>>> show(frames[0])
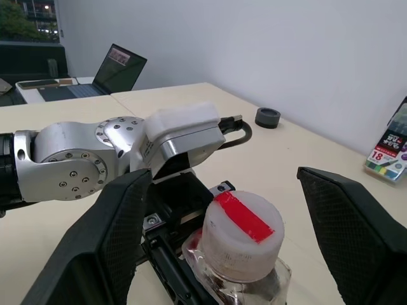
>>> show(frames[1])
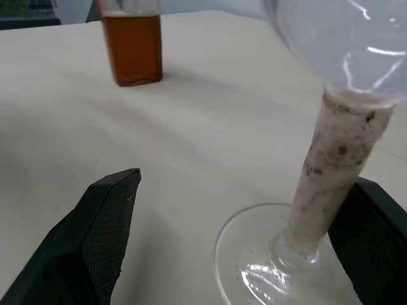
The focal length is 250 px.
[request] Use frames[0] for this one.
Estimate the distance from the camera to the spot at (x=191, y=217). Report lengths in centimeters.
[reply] 17.2
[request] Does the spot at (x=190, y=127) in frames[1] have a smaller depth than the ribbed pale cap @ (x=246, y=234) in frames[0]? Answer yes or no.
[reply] No.
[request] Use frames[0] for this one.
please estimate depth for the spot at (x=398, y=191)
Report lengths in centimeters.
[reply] 50.3
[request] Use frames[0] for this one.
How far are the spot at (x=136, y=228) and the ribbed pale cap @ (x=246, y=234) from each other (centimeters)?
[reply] 5.4
